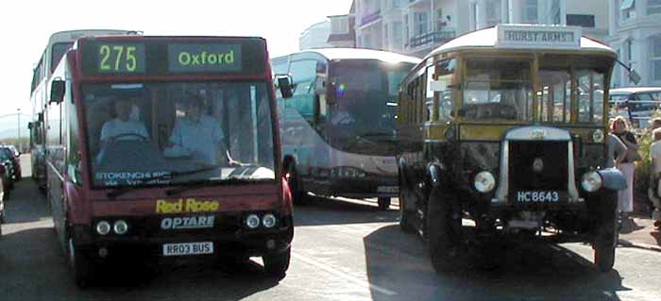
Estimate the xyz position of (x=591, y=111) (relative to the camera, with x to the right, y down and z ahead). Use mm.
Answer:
(3038, -450, 11086)

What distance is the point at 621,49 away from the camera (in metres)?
38.2

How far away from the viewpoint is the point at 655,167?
14719 mm

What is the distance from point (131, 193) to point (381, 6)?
54.9m

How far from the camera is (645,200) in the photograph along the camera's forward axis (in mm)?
17281

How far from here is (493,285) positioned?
10297mm

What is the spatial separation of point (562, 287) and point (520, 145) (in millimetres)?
1614

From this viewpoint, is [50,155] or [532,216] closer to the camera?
[532,216]

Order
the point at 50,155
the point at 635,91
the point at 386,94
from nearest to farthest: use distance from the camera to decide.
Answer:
the point at 50,155 < the point at 386,94 < the point at 635,91

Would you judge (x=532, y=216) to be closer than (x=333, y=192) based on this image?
Yes

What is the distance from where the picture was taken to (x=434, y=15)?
53625mm

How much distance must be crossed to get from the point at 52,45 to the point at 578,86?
15.1 m

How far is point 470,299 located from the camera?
9414 millimetres

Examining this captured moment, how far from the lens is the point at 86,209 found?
383 inches

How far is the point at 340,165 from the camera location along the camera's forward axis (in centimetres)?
1950

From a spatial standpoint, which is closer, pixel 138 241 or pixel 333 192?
pixel 138 241

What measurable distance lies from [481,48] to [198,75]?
3.21 meters

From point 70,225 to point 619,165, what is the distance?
9.06 metres

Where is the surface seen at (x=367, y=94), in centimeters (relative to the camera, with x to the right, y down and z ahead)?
(76, -114, 1945)

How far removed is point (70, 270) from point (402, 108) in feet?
20.7

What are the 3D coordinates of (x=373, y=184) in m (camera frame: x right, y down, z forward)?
(0.88, 0.70, 19.50)

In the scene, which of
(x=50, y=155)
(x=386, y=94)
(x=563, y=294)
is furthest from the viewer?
(x=386, y=94)

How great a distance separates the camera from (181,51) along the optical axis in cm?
1027
